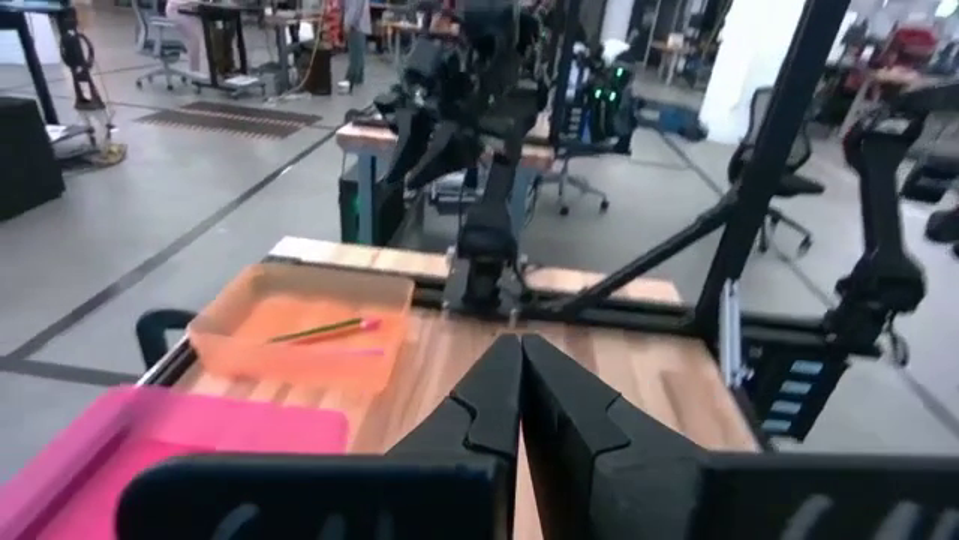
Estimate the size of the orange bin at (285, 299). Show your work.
Physical size ≈ 26.8 cm
Edges: (200, 314), (405, 336)
Apparent size = √((405 - 200)² + (336 - 314)²) = 206 px
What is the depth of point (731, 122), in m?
4.71
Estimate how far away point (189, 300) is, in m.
2.15
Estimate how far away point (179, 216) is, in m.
2.85
